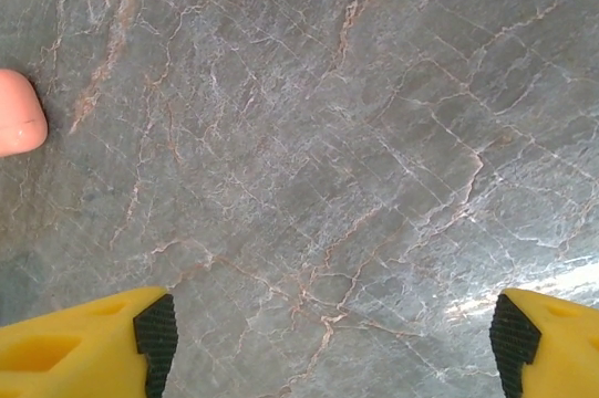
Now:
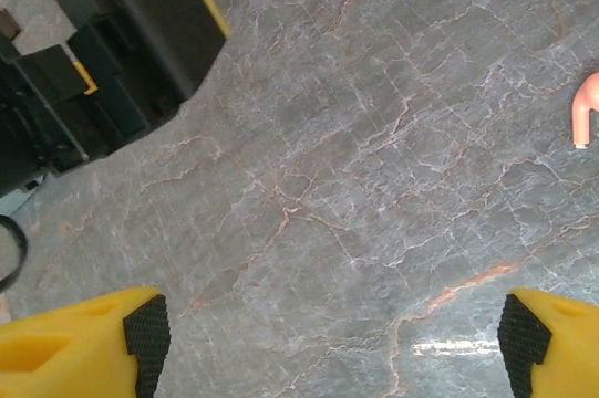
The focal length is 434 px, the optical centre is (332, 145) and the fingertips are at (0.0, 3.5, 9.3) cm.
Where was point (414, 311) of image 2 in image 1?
out of view
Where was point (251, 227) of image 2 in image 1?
[283, 344]
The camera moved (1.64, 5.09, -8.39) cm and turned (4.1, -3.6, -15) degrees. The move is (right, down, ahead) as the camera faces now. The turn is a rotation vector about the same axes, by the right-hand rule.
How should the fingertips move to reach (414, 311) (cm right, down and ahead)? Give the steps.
Same point in image 1: out of view, so can't triangulate
Estimated depth ≈ 24.0 cm
Right of the camera = (x − centre x) × depth ÷ focal length = (414 − 332) × 24.0 ÷ 434 = 4.5 cm
Down from the camera = (y − centre y) × depth ÷ focal length = (311 − 145) × 24.0 ÷ 434 = 9.2 cm
From the fingertips = (right, down, depth) − fingertips = (4.5, 9.2, 24.0) − (0.0, 3.5, 9.3) = (4.5, 5.7, 14.7) cm
Between the fingers? no
